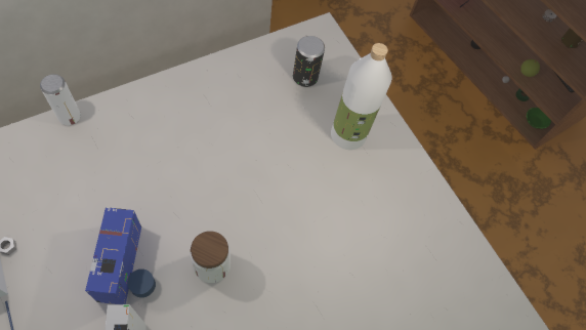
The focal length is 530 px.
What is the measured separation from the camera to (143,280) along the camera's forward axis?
3.446 feet

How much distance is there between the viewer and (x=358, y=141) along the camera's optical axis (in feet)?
4.087

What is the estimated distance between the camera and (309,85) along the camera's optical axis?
1342 mm

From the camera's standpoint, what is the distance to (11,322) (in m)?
1.011

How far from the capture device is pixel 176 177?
1.197 m

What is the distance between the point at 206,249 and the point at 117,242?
7.02 inches

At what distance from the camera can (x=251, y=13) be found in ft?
6.073

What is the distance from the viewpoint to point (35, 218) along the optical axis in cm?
111.9

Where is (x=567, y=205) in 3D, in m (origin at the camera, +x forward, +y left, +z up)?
(2.100, -1.073, -0.161)

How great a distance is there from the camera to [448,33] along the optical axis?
8.026ft

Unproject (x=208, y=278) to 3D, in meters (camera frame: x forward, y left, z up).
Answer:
(1.053, 0.172, -0.231)

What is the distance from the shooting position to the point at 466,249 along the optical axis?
1183 mm

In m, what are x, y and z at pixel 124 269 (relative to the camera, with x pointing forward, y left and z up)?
(1.016, 0.333, -0.206)
